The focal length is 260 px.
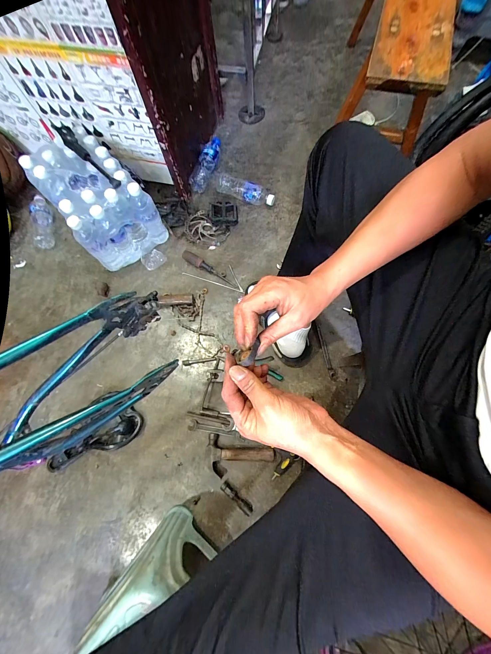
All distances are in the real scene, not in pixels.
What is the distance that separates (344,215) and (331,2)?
1537 mm

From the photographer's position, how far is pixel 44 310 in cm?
84.9

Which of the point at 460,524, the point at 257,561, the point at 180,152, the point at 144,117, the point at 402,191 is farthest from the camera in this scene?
the point at 180,152

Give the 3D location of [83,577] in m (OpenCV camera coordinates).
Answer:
(-0.387, 0.600, 0.635)

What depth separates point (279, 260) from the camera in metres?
0.87

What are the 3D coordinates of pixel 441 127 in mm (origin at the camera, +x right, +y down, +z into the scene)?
(694, -706, 936)

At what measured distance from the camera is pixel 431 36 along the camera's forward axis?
56.3cm

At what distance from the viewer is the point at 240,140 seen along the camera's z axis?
105.0 centimetres

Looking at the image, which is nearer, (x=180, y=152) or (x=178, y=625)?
(x=178, y=625)

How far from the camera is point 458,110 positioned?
90.9 centimetres

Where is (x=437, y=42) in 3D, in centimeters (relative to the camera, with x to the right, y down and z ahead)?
(40.3, -59.7, 55.4)

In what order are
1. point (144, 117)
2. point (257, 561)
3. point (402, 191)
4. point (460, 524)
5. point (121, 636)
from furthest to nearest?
point (144, 117), point (121, 636), point (257, 561), point (402, 191), point (460, 524)

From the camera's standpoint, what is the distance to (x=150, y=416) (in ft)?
2.43

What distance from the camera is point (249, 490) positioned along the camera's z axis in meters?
0.68

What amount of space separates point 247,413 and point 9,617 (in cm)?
86.4

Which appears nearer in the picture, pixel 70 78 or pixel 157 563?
pixel 157 563

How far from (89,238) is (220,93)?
77.9cm

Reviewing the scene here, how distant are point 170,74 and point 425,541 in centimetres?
103.3

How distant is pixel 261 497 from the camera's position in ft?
2.21

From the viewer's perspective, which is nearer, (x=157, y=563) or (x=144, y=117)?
(x=157, y=563)

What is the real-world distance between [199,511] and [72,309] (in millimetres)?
696

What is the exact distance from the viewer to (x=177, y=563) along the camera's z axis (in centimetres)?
50.3

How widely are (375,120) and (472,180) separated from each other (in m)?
1.03
